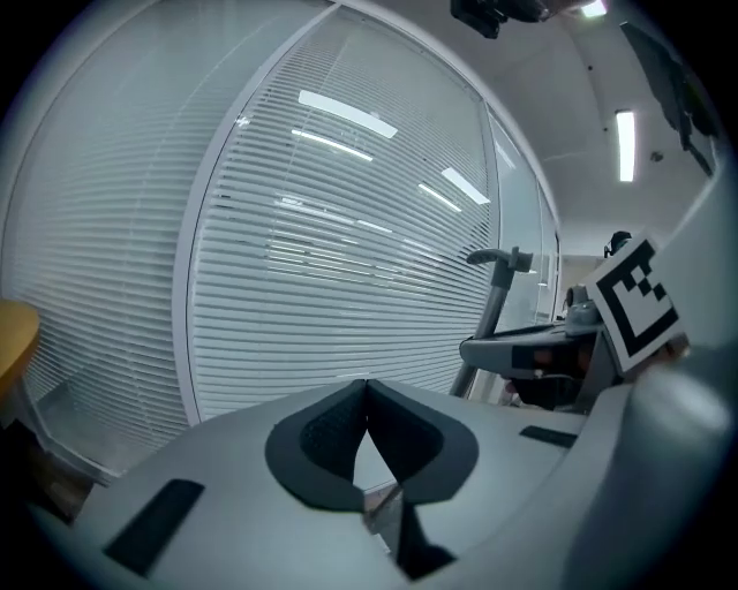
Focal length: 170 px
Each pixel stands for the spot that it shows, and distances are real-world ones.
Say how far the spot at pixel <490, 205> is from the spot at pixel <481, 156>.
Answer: They're about 264 mm apart.
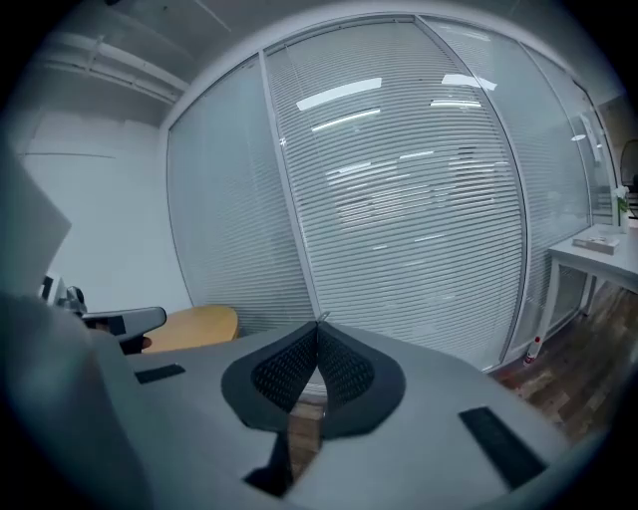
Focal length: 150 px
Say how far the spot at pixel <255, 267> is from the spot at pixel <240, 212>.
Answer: They're about 281 mm apart.
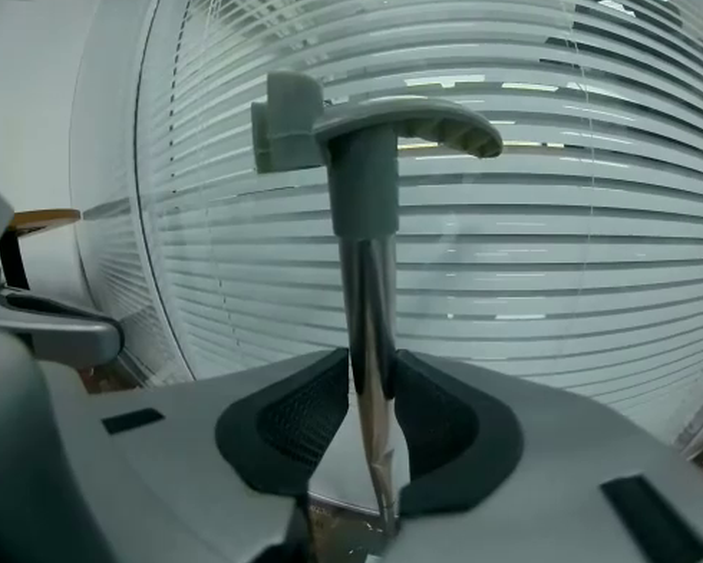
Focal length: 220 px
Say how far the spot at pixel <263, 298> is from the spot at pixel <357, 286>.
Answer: They're about 199 mm apart.
